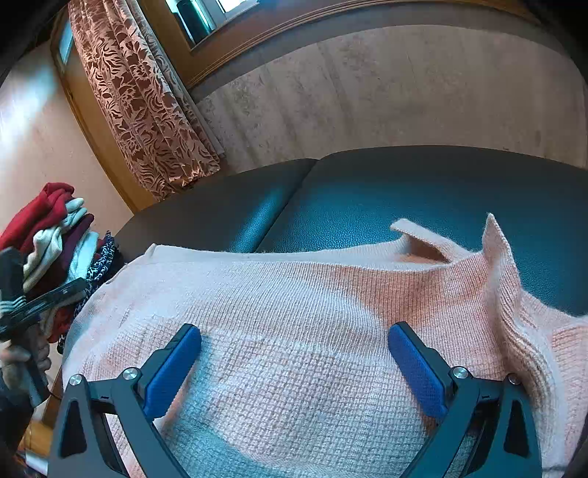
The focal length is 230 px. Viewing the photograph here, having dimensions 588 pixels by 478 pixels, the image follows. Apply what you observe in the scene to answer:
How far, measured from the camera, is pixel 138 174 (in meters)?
0.653

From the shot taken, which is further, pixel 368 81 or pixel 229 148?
pixel 229 148

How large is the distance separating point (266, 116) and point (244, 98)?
0.289ft

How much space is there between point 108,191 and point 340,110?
165.7 cm

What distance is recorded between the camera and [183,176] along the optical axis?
629 mm

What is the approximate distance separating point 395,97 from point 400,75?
0.181 ft

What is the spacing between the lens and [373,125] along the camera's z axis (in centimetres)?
43.6

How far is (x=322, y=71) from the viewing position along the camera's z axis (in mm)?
385

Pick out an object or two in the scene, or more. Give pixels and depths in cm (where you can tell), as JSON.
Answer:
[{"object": "pink knit sweater", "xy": [294, 331]}, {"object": "dark teal cushion", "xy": [404, 191]}, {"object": "patterned curtain", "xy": [139, 103], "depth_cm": 43.6}]

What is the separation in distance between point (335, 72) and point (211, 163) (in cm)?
42.8

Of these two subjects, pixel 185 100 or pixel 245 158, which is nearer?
pixel 185 100

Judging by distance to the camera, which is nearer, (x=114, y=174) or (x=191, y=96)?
(x=191, y=96)

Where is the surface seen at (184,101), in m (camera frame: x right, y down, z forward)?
(-0.304, -0.430, 0.464)

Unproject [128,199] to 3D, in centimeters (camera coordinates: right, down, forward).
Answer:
(-122.1, -41.0, 129.7)

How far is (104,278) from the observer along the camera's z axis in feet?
1.354

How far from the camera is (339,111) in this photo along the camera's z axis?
1.474 ft

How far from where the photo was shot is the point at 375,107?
398 millimetres

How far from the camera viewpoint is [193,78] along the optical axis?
0.471 meters
